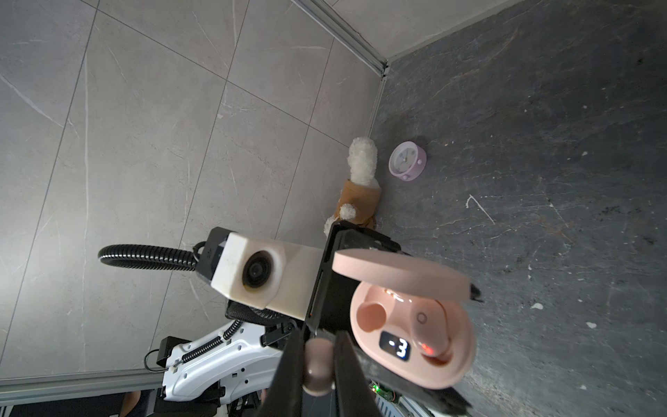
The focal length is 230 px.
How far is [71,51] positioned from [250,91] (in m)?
0.34

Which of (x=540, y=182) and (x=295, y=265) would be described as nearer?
(x=295, y=265)

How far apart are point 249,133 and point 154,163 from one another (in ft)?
0.77

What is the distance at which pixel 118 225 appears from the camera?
20.84 inches

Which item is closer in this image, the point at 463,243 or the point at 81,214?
the point at 463,243

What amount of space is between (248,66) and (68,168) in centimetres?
44.7

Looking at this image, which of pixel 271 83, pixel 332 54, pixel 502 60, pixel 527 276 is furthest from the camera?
pixel 332 54

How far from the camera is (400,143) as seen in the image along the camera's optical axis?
2.075 ft

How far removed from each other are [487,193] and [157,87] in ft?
2.35

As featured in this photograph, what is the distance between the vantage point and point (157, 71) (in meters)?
0.52

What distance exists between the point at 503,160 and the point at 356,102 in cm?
50.3

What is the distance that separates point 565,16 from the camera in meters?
0.39

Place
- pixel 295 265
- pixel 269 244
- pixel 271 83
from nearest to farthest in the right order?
pixel 269 244 < pixel 295 265 < pixel 271 83

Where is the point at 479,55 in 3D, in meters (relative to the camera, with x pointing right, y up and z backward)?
(0.346, 0.311, -0.502)

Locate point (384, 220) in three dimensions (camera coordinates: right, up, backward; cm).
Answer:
(17.1, -2.7, -61.5)

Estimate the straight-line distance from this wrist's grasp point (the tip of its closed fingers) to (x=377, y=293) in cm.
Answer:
4.5

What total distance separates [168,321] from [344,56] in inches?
34.96

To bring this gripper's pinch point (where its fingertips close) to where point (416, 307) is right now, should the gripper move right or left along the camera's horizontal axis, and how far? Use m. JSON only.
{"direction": "right", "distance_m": 0.044}

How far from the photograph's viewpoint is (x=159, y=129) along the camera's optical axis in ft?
1.77

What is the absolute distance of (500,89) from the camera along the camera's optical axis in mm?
452

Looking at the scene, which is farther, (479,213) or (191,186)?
(191,186)

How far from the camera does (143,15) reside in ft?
1.63

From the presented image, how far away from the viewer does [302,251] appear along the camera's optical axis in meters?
0.17

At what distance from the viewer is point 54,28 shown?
43.9 cm

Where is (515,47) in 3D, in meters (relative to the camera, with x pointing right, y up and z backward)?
(0.376, 0.290, -0.446)

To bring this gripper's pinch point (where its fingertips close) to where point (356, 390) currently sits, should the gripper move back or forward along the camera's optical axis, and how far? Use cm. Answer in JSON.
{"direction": "back", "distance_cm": 3.1}

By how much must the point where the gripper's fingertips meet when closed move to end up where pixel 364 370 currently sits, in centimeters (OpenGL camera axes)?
(2.4, -2.6, -2.4)
